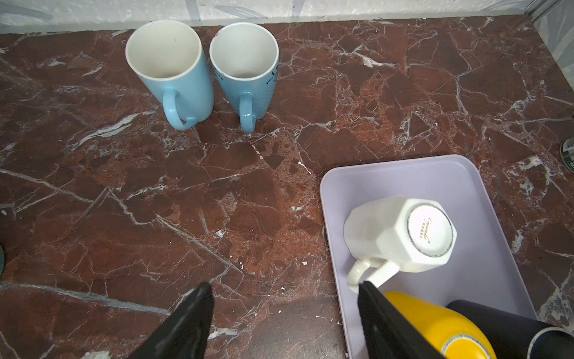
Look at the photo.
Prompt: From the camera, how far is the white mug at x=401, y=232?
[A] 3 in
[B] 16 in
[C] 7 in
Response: [C]

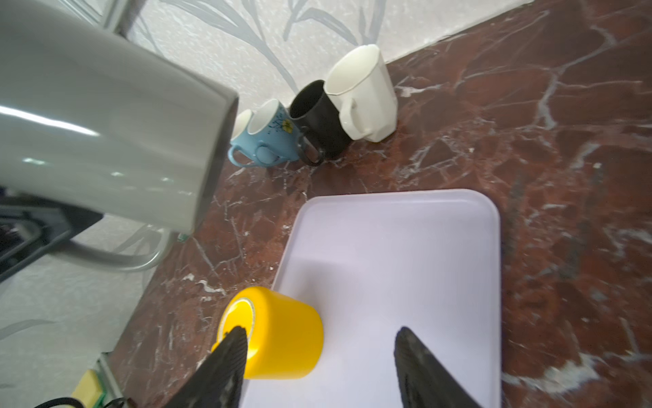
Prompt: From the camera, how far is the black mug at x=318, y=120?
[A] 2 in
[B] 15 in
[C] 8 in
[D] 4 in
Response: [B]

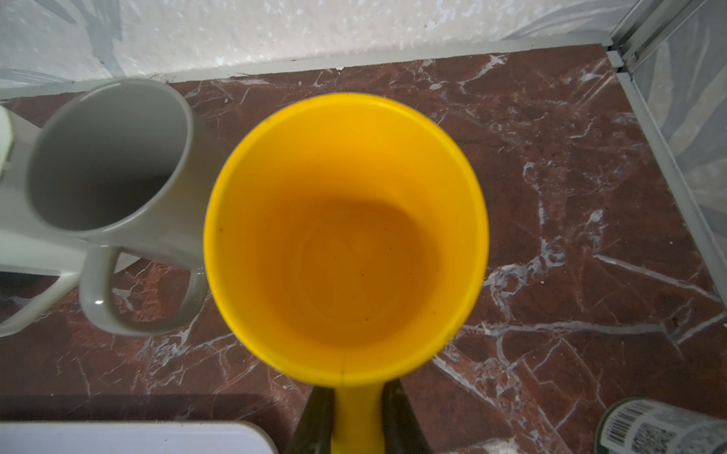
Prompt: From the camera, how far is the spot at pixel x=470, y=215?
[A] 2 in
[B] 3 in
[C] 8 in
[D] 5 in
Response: [B]

